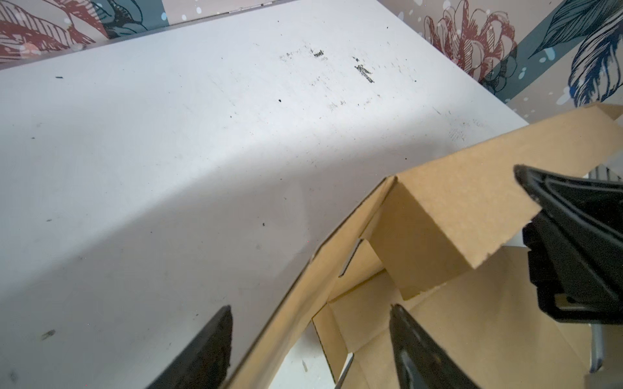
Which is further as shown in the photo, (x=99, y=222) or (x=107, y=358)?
(x=99, y=222)

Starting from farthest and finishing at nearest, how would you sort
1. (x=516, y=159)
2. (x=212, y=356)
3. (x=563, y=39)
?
1. (x=563, y=39)
2. (x=516, y=159)
3. (x=212, y=356)

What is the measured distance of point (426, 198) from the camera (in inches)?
3.94

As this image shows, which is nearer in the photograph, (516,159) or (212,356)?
(212,356)

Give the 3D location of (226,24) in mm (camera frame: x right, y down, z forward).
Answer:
(-140, -260, 369)

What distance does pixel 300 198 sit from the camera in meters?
0.263

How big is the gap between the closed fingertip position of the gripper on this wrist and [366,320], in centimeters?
13.2

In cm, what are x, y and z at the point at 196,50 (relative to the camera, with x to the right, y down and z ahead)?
(-16.8, -19.2, 32.3)

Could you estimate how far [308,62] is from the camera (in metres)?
0.386

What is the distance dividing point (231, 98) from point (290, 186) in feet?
0.481

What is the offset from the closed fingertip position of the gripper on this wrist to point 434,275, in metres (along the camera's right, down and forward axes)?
(0.057, -0.014, 0.006)

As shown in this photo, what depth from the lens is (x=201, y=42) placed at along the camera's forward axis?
334 millimetres

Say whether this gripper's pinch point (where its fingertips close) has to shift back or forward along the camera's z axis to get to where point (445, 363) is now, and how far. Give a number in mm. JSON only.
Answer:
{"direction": "back", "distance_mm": 31}

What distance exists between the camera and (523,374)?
8.78 inches

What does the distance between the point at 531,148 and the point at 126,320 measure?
326 mm

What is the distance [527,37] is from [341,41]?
436 mm

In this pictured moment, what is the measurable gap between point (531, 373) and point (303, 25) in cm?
57.7

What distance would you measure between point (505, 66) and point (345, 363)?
722 mm

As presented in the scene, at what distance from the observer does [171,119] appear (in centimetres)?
26.2

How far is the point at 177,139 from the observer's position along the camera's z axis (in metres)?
0.253

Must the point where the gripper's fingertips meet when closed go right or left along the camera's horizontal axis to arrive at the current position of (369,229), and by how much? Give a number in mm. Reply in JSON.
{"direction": "right", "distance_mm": 33}

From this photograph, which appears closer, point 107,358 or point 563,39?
point 107,358

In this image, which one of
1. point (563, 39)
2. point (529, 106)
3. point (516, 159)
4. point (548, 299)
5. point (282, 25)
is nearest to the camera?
point (516, 159)

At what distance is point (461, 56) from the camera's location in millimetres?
593

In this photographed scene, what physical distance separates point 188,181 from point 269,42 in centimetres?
27.8

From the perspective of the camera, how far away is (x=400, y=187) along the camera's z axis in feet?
0.340

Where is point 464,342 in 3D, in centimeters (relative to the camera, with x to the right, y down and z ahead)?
(15.6, 14.5, 22.2)
